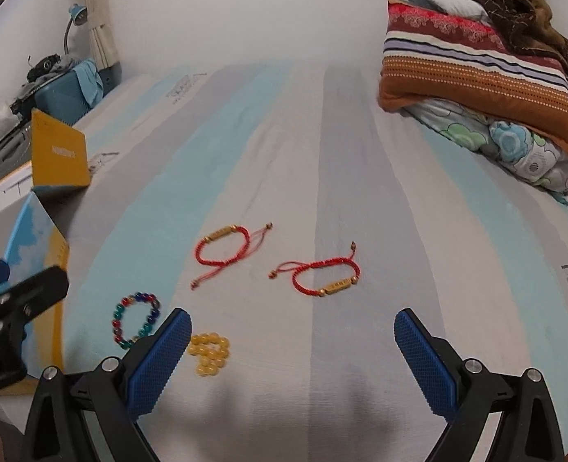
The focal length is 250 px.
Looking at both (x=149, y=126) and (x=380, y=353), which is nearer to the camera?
(x=380, y=353)

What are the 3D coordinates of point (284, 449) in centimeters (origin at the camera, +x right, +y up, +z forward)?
(-0.2, -18.2, 15.2)

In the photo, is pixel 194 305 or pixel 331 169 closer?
pixel 194 305

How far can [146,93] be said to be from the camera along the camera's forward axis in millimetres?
794

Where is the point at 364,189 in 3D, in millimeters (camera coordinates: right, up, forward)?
(129, 68, 387)

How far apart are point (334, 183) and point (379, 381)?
295 millimetres

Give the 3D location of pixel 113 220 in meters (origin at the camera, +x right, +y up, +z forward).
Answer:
(-0.271, 0.020, 0.335)

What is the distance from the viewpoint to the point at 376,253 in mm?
293

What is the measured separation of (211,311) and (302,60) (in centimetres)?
107.1

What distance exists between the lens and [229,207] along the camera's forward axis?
35.1cm

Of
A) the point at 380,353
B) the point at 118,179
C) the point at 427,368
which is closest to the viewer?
the point at 427,368

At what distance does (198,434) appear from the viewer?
0.516 ft

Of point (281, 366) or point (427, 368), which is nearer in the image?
point (427, 368)

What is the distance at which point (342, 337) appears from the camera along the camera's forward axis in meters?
0.22

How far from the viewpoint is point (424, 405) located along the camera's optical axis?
0.17 m

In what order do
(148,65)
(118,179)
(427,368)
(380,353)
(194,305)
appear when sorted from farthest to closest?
(148,65) → (118,179) → (194,305) → (380,353) → (427,368)

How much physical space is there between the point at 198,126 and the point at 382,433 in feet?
2.18

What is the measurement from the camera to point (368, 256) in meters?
0.29

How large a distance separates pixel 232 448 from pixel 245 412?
0.125 feet

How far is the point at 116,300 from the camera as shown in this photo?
9.50 inches

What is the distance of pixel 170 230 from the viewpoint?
1.045 feet

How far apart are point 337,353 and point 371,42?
3.735 feet

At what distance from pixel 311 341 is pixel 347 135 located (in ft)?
1.52
